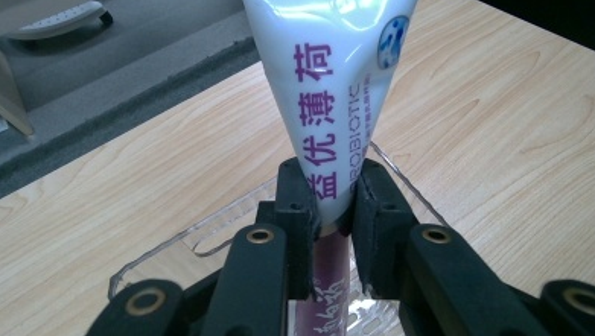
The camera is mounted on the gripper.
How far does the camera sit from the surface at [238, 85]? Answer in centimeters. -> 33.1 centimeters
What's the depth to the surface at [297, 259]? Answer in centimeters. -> 8.0 centimeters
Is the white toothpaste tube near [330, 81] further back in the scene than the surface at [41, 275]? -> no
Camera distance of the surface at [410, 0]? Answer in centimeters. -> 7.2 centimeters
